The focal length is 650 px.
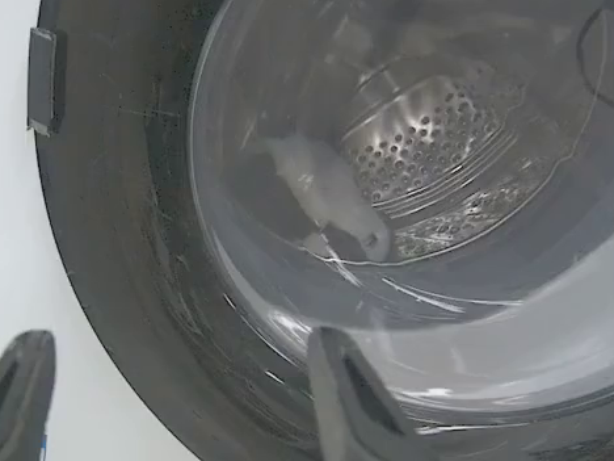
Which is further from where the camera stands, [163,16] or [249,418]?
[249,418]

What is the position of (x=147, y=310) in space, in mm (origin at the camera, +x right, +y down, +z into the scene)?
(-117, 59, 456)

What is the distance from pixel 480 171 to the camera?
1.640 ft

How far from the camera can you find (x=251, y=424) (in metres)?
0.474

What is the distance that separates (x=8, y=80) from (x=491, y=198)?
1.155 ft

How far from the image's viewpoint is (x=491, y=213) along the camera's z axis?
0.512 meters

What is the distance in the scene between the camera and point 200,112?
0.443 meters

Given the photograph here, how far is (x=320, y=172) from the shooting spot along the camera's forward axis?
19.54 inches

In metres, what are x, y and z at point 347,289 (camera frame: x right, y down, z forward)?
(0.029, 0.048, 0.517)

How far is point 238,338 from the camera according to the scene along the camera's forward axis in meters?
0.476

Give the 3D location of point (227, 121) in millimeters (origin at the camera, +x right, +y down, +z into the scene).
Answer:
(-57, -75, 458)

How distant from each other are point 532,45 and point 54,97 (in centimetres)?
30.9

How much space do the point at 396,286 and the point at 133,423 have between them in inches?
10.13

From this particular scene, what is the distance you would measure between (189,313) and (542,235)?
0.874 ft

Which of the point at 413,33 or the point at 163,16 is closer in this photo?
the point at 163,16

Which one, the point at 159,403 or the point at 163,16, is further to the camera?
the point at 159,403

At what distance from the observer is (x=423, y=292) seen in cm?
52.0

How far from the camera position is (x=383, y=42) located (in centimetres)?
46.0

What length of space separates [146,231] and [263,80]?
13.0 cm

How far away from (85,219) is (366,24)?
0.747ft

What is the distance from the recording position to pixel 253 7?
42.3 centimetres
